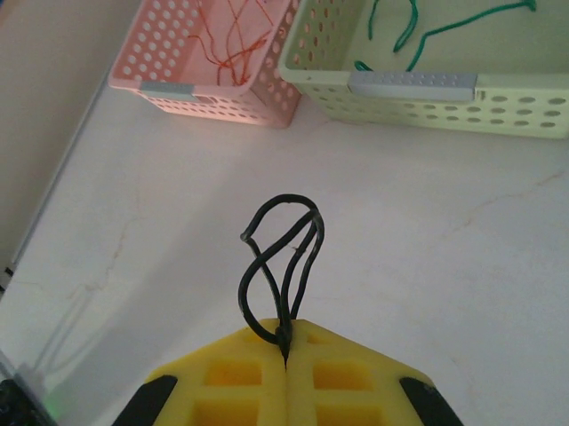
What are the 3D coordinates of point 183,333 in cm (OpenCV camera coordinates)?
(-9.8, 11.9, 34.5)

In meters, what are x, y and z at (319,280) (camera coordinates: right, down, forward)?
(0.031, 0.057, 0.295)

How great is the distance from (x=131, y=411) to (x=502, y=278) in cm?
25.0

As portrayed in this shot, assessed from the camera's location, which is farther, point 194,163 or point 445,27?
point 194,163

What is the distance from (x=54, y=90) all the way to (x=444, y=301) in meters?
0.661

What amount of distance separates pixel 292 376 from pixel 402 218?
0.235m

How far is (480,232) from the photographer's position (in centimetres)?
24.9

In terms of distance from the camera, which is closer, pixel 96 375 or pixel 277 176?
pixel 277 176

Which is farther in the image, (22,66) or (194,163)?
(22,66)

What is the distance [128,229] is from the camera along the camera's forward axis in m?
0.428

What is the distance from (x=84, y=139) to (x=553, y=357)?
1.987ft

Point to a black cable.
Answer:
[282,257]

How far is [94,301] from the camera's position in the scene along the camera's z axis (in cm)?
42.0

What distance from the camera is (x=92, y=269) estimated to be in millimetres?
439

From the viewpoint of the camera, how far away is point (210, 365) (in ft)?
0.227

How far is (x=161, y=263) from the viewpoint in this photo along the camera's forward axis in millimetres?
386

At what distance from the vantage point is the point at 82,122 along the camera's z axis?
22.19 inches

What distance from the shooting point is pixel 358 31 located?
0.343 meters
